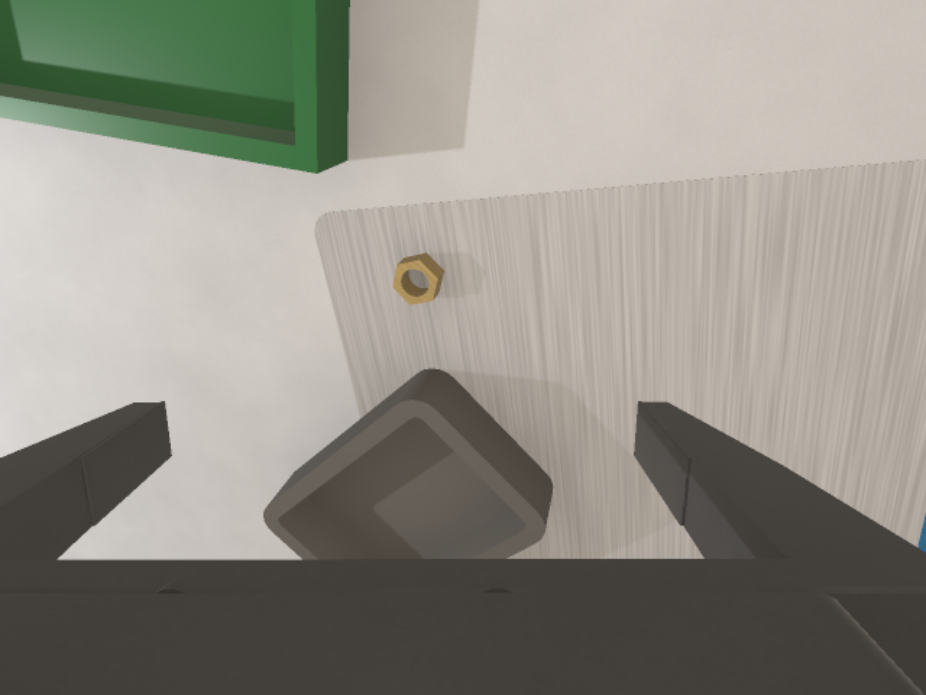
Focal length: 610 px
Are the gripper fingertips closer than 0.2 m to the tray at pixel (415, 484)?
yep
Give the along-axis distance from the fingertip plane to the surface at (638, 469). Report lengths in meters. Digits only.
0.095
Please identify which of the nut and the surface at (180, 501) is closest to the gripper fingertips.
nut
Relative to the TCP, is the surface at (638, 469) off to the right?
yep
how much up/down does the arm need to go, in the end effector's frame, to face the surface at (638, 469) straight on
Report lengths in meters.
down by 0.056
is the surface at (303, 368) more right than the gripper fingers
nope
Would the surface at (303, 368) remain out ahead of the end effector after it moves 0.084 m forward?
yep
